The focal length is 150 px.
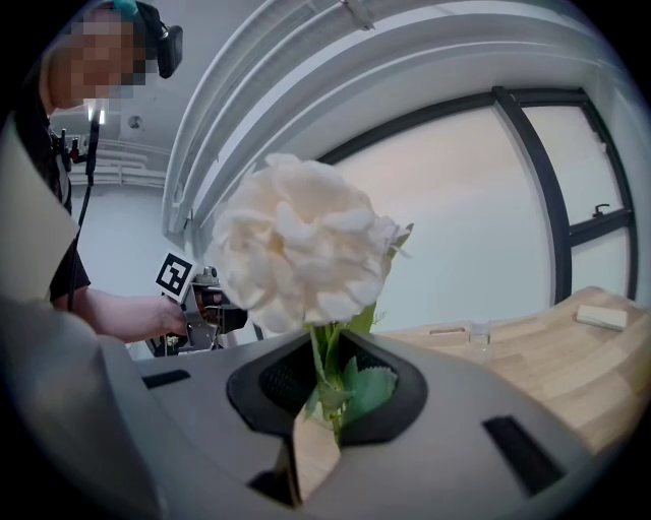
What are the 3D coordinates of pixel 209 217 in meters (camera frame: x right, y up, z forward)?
(-1.516, 0.501, 1.652)

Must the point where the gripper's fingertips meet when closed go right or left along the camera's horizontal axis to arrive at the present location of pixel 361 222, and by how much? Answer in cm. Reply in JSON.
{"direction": "right", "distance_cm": 2.5}

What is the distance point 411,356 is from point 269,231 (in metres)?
0.096

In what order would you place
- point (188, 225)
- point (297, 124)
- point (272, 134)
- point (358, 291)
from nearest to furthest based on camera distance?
point (358, 291) → point (297, 124) → point (272, 134) → point (188, 225)

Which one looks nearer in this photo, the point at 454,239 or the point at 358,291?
the point at 358,291

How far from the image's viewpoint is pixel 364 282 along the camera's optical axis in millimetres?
83

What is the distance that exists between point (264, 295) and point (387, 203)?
3.026 ft

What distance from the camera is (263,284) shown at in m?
0.077

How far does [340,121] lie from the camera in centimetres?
67.8

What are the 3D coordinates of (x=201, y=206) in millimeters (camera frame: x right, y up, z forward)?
(-1556, 624, 1544)

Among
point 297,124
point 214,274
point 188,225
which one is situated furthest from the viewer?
point 188,225

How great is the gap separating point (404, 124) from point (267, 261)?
108.3 centimetres

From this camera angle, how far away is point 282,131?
80.4 cm

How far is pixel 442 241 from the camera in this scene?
27.43 inches

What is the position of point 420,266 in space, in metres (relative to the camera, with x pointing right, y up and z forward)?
(0.515, -0.054, 0.775)

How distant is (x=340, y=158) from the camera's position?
96.0 centimetres

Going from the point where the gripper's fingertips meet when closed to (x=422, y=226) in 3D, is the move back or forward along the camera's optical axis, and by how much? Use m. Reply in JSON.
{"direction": "forward", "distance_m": 0.644}

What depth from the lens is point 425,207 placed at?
73.0 centimetres

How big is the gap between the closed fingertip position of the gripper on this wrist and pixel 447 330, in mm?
570

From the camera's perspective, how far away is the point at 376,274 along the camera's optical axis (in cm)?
8.4

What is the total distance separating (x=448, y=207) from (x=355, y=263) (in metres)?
0.886

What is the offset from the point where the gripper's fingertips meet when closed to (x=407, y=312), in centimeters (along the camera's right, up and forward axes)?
(48.5, -28.0, 72.5)

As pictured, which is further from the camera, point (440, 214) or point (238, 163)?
point (238, 163)

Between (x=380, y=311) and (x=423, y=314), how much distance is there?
26.2cm

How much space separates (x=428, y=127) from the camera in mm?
637

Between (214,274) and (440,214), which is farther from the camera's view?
(440,214)

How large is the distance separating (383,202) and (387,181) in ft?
0.434
